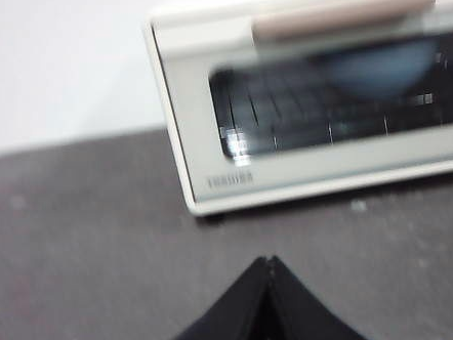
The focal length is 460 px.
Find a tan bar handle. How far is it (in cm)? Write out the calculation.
Location: (301, 23)
Edge pixels: (253, 30), (435, 2)
Apparent span = sqrt((435 - 253)^2 + (30 - 2)^2) = 184 px
Actual span: about 13.6 cm
Distance = focal length * actual span / apparent span = 460 * 13.6 / 184 = 34.0 cm
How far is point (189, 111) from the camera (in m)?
0.38
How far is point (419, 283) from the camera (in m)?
0.34
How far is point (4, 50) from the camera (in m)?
0.67
